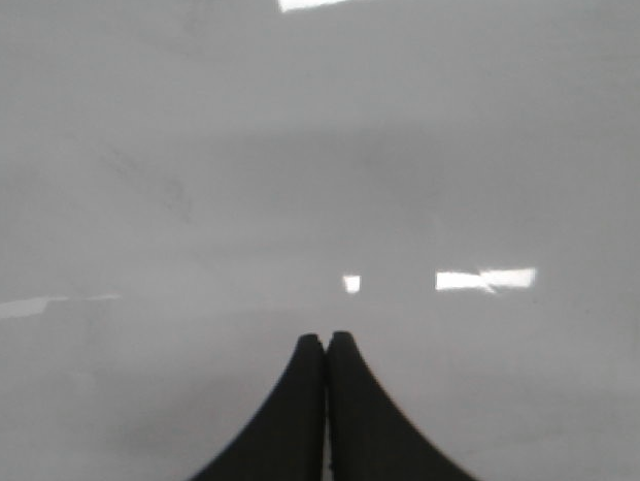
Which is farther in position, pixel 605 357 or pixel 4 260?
pixel 4 260

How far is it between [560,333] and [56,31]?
0.185 m

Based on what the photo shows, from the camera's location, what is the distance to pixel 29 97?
171 mm

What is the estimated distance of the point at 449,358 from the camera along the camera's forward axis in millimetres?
152

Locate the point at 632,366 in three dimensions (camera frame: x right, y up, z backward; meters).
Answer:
(0.089, -0.036, -0.144)

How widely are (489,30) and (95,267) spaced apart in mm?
144

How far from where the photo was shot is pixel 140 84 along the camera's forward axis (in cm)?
16.4

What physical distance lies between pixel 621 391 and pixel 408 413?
0.199ft

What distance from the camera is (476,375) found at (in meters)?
0.151

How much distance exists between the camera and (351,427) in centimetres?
7.6

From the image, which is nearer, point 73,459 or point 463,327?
point 463,327

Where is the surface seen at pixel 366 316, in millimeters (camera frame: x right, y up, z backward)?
(14, -23, -156)

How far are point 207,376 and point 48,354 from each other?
0.183 feet

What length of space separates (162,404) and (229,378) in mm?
25

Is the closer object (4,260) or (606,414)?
(606,414)

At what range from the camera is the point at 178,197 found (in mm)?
164

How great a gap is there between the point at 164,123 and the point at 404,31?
0.263 feet

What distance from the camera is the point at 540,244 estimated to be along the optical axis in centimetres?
14.6

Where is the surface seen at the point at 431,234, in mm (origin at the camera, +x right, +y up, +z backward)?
(33, 2, -151)

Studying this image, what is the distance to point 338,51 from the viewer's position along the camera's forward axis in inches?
6.01

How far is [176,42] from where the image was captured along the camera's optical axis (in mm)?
161
